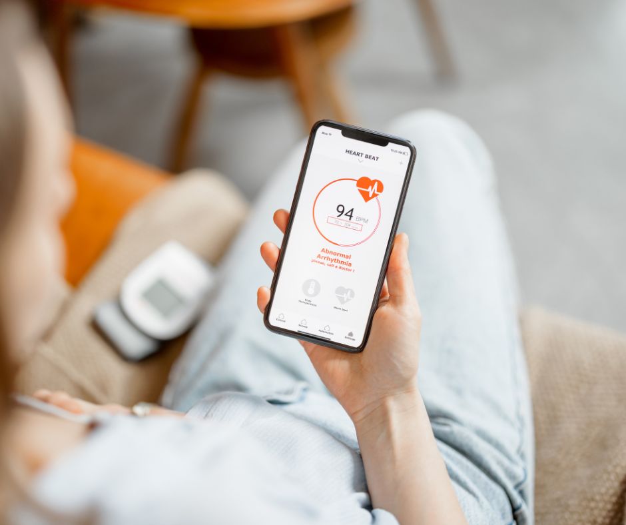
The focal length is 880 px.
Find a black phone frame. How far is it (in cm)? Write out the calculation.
Location: (385, 263)
Endpoints: (315, 343), (367, 129)
Apparent size = √((367 − 315)² + (343 − 129)²) = 220 px
True size ≈ 14.0 cm
Distance = focal length × true size / apparent size = 880 × 14.0 / 220 = 56.0 cm
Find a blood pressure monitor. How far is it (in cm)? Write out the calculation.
Location: (156, 301)
Endpoints: (114, 345), (199, 257)
Apparent size = √((199 − 114)² + (345 − 257)²) = 122 px
True size ≈ 9.8 cm
Distance = focal length × true size / apparent size = 880 × 9.8 / 122 = 70.7 cm
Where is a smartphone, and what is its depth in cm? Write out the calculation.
Location: (339, 236)
Endpoints: (312, 342), (367, 130)
Apparent size = √((367 − 312)² + (342 − 130)²) = 219 px
True size ≈ 14.0 cm
Distance = focal length × true size / apparent size = 880 × 14.0 / 219 = 56.3 cm
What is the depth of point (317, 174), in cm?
56.3
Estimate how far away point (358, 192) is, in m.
0.56
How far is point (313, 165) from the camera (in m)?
0.56
